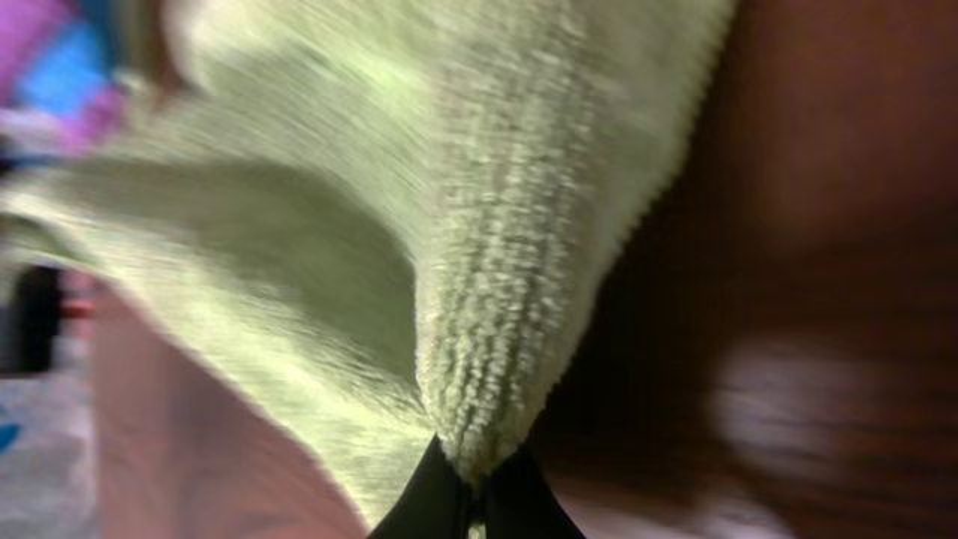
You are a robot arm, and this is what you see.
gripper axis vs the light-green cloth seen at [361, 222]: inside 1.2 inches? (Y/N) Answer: N
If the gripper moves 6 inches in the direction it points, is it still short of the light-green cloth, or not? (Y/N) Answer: N
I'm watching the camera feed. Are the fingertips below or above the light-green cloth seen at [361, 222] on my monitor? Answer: below
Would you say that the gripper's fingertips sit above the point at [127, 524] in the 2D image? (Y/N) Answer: Y
